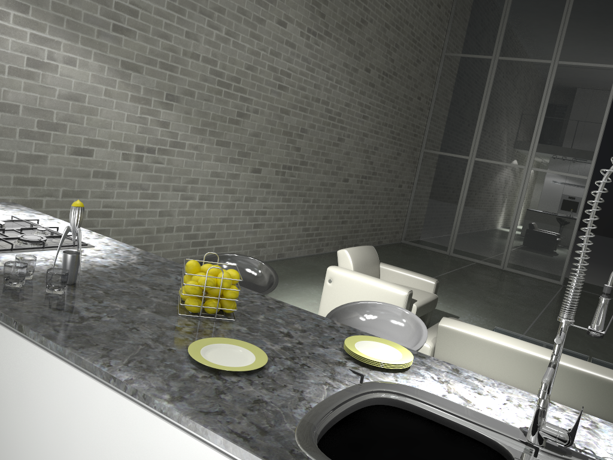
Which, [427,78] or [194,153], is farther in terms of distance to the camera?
[427,78]

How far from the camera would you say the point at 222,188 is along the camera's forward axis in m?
6.03

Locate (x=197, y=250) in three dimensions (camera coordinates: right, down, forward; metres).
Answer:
(-1.21, 0.22, 5.92)

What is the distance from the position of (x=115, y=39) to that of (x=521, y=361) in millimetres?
3917

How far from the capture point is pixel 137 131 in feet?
15.9

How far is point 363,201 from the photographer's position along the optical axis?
30.7ft

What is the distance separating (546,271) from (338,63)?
5.68m

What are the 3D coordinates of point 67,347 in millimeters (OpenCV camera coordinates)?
(-599, 293, 1329)

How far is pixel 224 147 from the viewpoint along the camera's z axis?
590 cm

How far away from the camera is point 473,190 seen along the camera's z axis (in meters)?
10.6

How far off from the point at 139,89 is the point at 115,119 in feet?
1.18

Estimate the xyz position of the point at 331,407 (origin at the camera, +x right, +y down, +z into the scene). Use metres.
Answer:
(0.06, 0.43, 1.27)

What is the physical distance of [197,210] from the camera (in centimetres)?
576

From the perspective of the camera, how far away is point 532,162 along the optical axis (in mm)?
10038

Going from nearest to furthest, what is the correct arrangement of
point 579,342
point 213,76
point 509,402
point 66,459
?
1. point 66,459
2. point 509,402
3. point 213,76
4. point 579,342

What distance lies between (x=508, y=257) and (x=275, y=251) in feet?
17.4

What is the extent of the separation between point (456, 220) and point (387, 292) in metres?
6.57

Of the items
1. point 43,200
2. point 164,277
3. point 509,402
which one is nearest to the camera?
point 509,402

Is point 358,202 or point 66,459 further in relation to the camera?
point 358,202

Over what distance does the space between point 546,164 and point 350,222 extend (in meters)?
3.98

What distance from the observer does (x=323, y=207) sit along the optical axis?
8153mm

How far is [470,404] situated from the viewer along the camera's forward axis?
4.74ft
